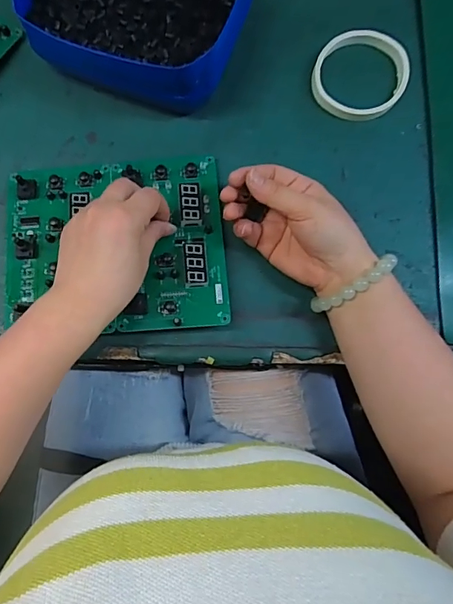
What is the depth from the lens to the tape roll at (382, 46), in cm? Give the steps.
Edges: (311, 74), (410, 74)
Real span across the view: about 9.6 cm
Apparent span = 410 - 311 = 99 px
Focal length: about 440 px
Distance = focal length * real span / apparent span = 440 * 9.6 / 99 = 42.7 cm
